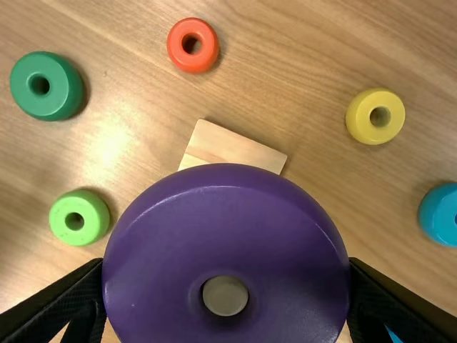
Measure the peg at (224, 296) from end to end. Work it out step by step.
True size ≈ 1.3 cm
Opposite edges: (202, 296), (248, 296)
Size in the image = 248 - 202 = 46 px
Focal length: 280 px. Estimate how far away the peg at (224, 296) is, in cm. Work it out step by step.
Distance = focal length * true size / size in the image = 280 * 1.3 / 46 = 7.9 cm
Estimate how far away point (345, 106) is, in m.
0.25
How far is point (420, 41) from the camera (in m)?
0.24
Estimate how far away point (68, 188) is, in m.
0.27
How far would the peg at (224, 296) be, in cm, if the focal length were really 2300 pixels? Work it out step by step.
Distance = focal length * true size / size in the image = 2300 * 1.3 / 46 = 65.0 cm
